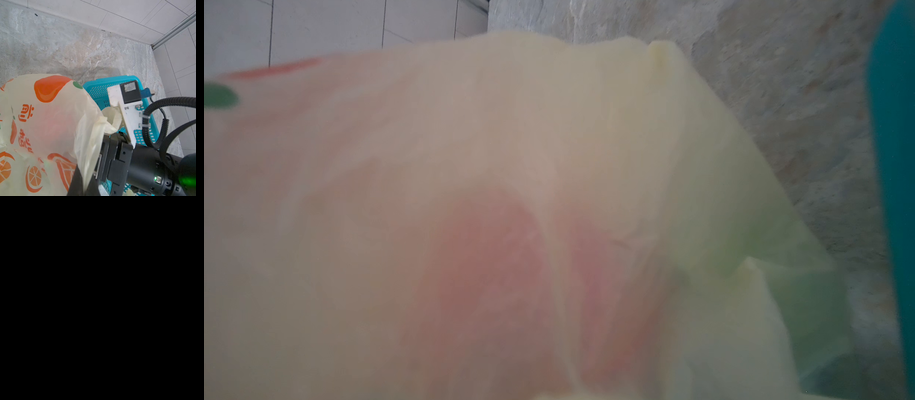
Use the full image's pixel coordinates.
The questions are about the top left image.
pixel [110, 152] z distance from camera (m) = 0.136
pixel [103, 67] z distance from camera (m) = 0.494
pixel [140, 43] z distance from camera (m) = 0.719
pixel [31, 68] z distance from camera (m) = 0.325
pixel [192, 145] z distance from camera (m) = 0.672
pixel [84, 10] z distance from camera (m) = 0.462
Euclidean pixel [110, 152]–pixel [192, 145] (m) = 0.755
depth at pixel [147, 84] (m) = 0.648
